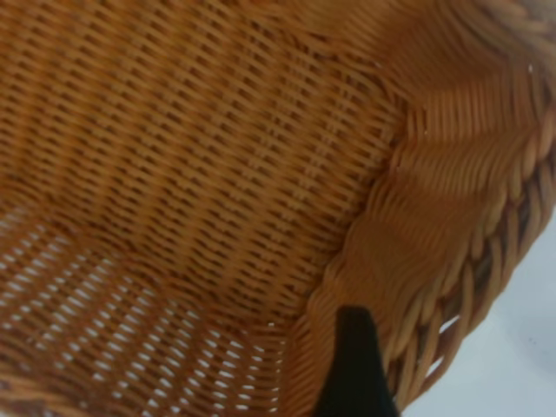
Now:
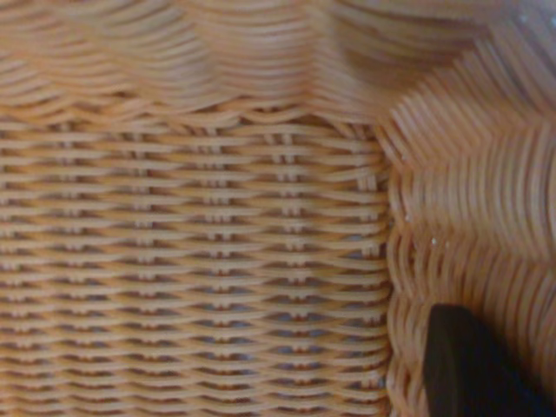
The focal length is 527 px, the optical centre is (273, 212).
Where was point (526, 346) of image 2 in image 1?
on the gripper
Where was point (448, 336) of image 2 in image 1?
on the gripper
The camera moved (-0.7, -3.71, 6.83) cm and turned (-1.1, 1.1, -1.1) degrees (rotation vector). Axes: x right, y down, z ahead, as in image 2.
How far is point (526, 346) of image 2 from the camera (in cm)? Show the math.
Match in image 1: it moves with the camera, so can't triangulate
Depth ≈ 10.0 cm
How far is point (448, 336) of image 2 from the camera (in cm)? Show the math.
Match in image 1: it moves with the camera, so can't triangulate
Depth ≈ 10.7 cm
